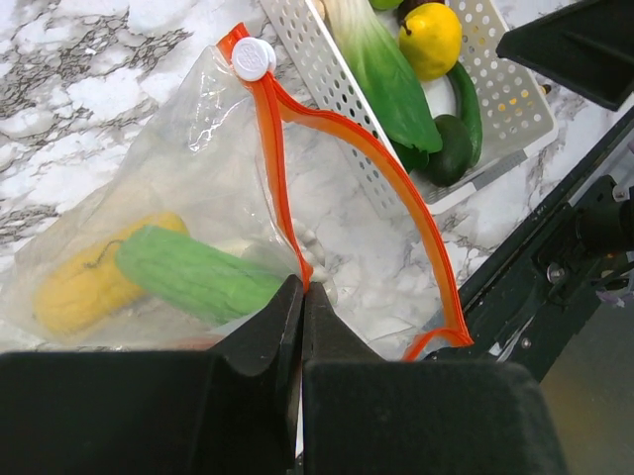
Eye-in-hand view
Need to know the nearer one: the spot at x=10, y=323 or the spot at x=571, y=290. Answer in a sentence.

The spot at x=10, y=323 is the nearer one.

please estimate depth for the spot at x=131, y=170
Tell me briefly.

13.1 inches or so.

farther from camera: the spot at x=457, y=145 or the spot at x=535, y=328? Answer in a sentence.

The spot at x=535, y=328 is more distant.

